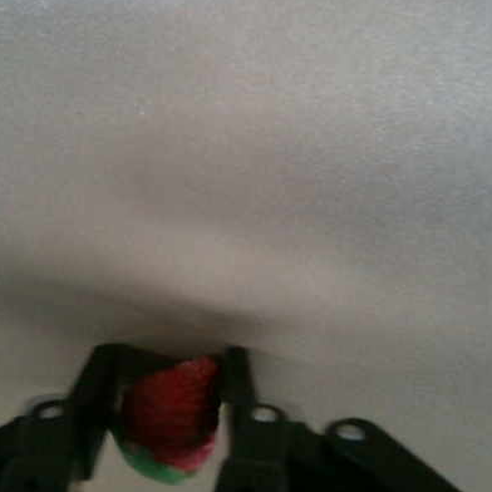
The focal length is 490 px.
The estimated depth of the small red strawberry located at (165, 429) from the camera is 13.6cm.
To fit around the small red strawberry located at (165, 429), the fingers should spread 2.9cm.
